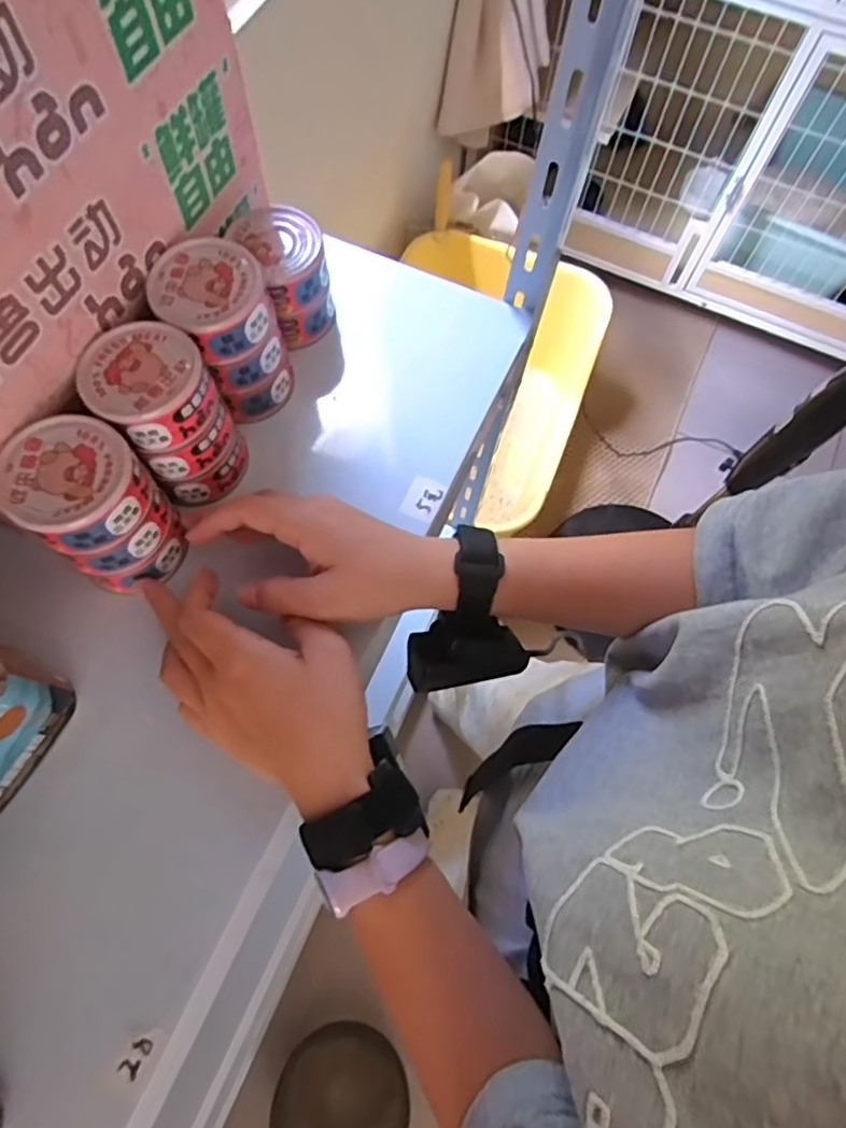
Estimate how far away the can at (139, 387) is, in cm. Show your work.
Opposite edges: (94, 340), (204, 425)
True size: about 7.7 cm
Size in the image = sqrt((204 - 94)^2 + (425 - 340)^2) = 139 px
Focal length: about 630 px
Depth = focal length * true size / size in the image = 630 * 7.7 / 139 = 34.9 cm
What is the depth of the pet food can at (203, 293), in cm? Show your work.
Opposite edges: (165, 251), (264, 340)
True size: about 7.7 cm
Size in the image = sqrt((264 - 165)^2 + (340 - 251)^2) = 133 px
Depth = focal length * true size / size in the image = 630 * 7.7 / 133 = 36.5 cm
